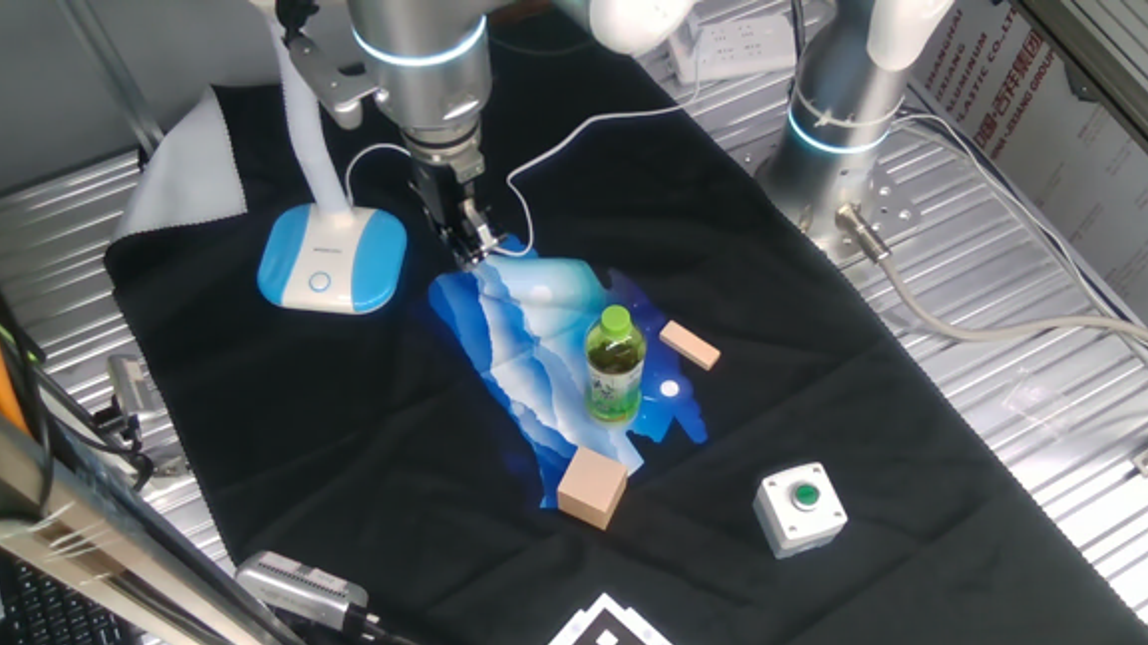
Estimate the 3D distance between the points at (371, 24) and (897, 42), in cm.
54.9
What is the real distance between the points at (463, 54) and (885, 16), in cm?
44.2
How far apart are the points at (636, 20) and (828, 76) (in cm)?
44.6
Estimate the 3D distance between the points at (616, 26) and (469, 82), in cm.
14.8
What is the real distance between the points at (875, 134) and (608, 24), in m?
0.545
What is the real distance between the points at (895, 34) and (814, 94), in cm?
13.4
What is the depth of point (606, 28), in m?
0.634
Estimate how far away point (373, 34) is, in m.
0.669
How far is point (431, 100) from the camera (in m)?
0.719
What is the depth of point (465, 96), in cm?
73.1
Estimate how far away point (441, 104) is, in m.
0.724
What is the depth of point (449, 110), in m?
0.733
